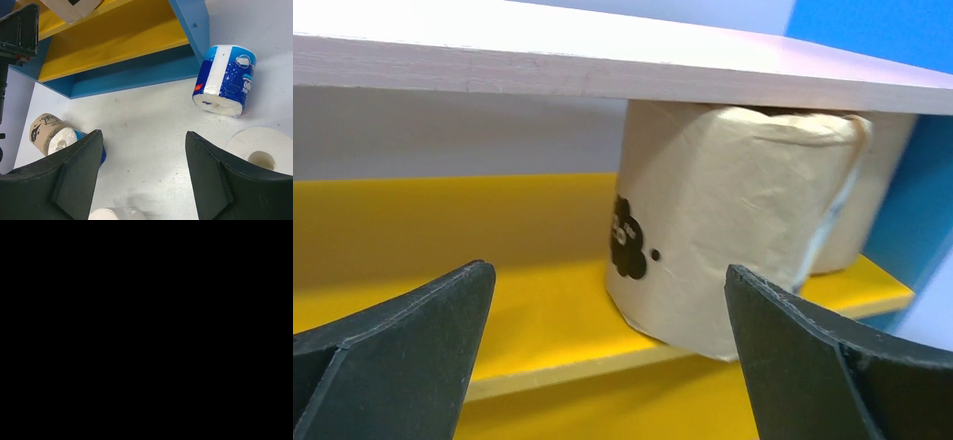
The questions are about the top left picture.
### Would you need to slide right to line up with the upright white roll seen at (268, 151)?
Yes.

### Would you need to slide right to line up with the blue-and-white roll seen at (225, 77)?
Yes.

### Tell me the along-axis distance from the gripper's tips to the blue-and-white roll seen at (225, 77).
19.3cm.

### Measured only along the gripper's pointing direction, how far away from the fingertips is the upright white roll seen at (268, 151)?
5.6cm.

